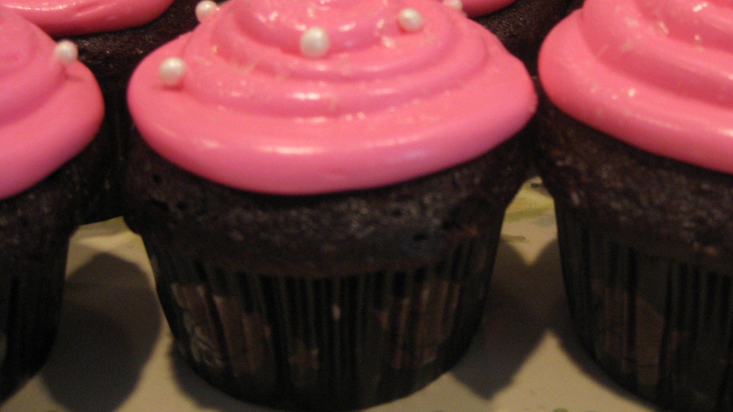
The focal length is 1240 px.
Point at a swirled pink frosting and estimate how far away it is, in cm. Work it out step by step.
Position in the image: (330, 93)
Edge pixels: (129, 98), (529, 81)
Apparent size = sqrt((529 - 129)**2 + (98 - 81)**2) = 400 px
Real size ~ 6.5 cm
Depth = focal length * real size / apparent size = 1240 * 6.5 / 400 = 20.1 cm
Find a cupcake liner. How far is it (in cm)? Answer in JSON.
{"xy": [724, 331], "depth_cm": 21.9}
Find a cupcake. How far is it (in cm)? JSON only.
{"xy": [324, 187], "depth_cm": 19.5}
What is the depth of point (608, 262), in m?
0.225
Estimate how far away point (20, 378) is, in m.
0.226
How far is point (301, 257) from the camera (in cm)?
20.0
